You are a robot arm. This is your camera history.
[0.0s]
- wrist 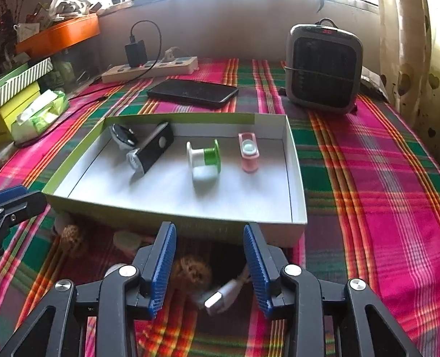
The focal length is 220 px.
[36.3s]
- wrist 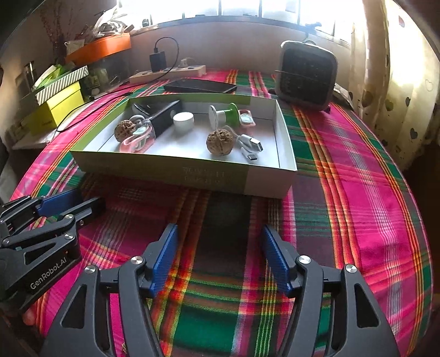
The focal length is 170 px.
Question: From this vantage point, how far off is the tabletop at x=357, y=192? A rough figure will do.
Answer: 15cm

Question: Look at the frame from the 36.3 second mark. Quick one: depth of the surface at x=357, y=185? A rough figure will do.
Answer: 15cm

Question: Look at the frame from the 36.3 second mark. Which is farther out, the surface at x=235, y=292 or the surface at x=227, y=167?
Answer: the surface at x=227, y=167

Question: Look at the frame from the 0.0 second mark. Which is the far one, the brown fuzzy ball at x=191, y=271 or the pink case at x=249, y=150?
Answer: the pink case

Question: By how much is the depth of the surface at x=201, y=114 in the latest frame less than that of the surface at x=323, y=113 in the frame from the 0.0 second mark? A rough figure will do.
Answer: 7cm

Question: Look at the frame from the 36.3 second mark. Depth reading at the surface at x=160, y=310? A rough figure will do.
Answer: 8cm

